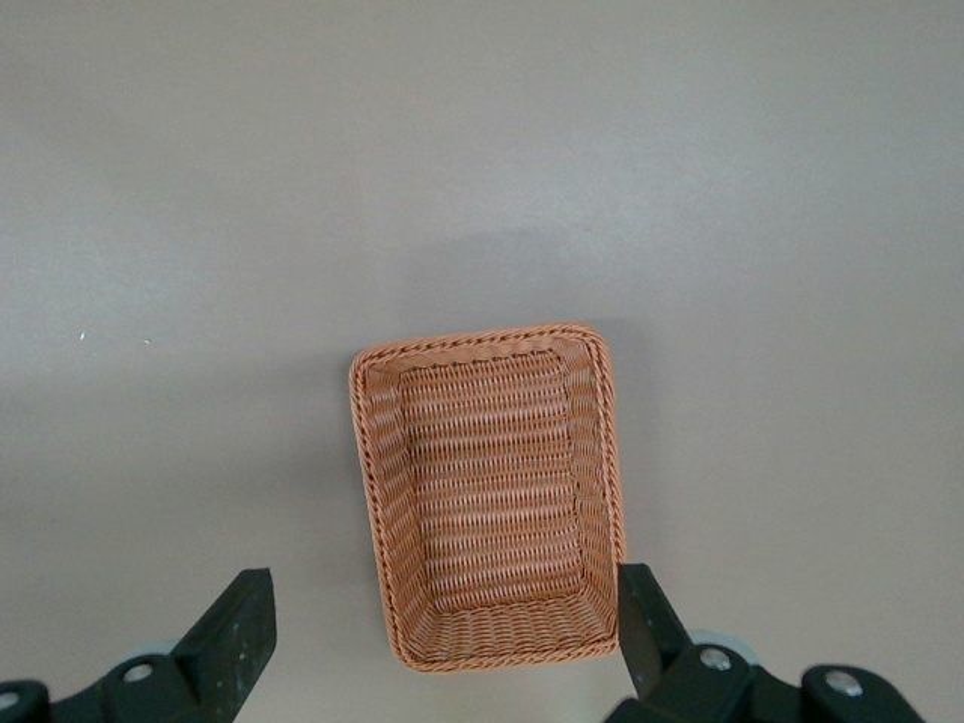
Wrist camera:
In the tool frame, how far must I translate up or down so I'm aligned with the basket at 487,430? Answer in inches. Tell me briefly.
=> It's 2.3 inches down in the gripper's frame.
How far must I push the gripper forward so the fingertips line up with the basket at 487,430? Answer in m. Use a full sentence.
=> In the pointing direction, the distance still to close between the jaws and the basket at 487,430 is 0.436 metres.
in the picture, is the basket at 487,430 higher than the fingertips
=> Yes.
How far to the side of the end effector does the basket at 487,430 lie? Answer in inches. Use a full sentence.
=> With respect to the gripper tips, the lateral displacement of the basket at 487,430 is 0.6 inches right.
